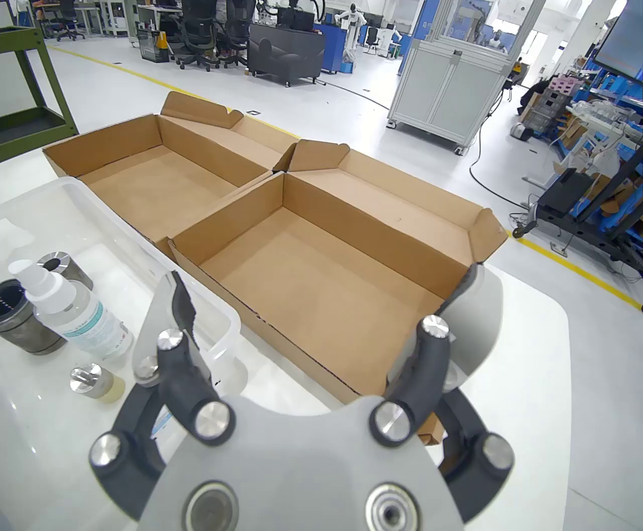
> Let me know how far beyond the spot at (323, 338) the spot at (283, 127) sits along the viewing direction. [feet]
6.0 feet
> Distance from the spot at (387, 111) to the spot at (334, 59)? [feet]
5.3 feet
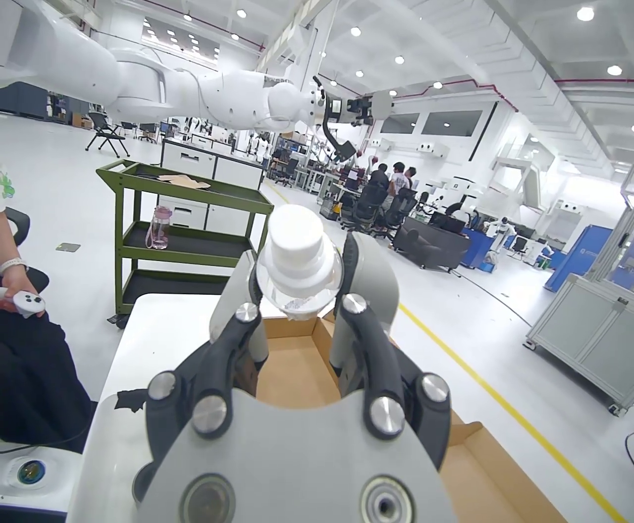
> Let me know how far beyond the spot at (272, 19) the spot at (230, 40) sits along the viewing direction. [feet]
2.8 feet
> Distance from the spot at (272, 19) to the spot at (74, 346)? [feet]
21.7 feet
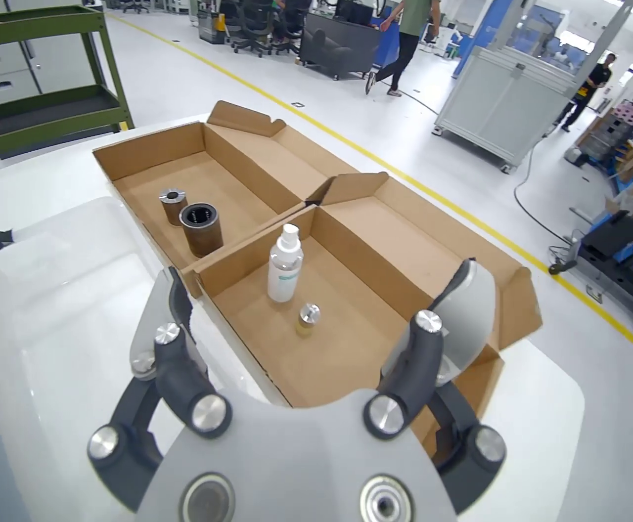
> Let me know how far beyond the spot at (555, 367) the spot at (496, 260) sits along the viewing direction. [feet]
0.3 feet
> Distance from the spot at (479, 76) to the spot at (281, 28)? [feet]
9.5 feet
